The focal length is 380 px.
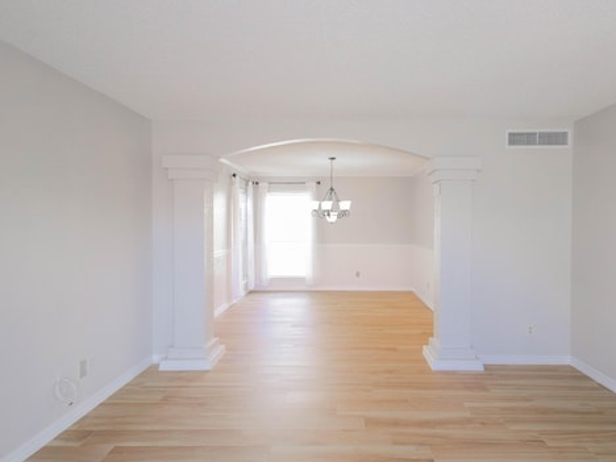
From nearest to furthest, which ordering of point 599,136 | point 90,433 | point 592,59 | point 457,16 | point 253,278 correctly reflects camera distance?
point 457,16 → point 592,59 → point 90,433 → point 599,136 → point 253,278

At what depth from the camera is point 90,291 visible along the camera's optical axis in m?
3.00

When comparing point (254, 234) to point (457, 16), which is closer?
point (457, 16)

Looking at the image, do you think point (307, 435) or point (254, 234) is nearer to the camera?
point (307, 435)

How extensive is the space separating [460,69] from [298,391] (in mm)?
2771

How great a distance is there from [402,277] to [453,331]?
445cm

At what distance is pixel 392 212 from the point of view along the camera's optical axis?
8053 mm

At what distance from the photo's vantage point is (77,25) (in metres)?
2.07

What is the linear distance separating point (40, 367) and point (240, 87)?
2.31m

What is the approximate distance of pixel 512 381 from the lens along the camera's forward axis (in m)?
3.26

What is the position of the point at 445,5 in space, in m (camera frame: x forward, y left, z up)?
(1.72, -0.64, 1.04)

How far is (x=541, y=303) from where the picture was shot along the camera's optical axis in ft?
11.7

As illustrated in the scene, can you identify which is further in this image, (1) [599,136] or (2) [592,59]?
(1) [599,136]

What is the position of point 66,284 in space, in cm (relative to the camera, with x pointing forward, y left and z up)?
(275, 165, -37)

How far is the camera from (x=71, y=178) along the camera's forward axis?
2.82 metres

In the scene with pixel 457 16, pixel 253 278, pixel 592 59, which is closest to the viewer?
pixel 457 16

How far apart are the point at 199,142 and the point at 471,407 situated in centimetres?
338

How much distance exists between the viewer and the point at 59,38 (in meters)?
2.23

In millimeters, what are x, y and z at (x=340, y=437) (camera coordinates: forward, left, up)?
(2499, -225, -1381)

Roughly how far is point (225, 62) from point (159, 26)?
0.48 metres

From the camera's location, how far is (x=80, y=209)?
2906mm

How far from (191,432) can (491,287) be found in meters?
2.92

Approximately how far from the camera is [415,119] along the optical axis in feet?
11.9
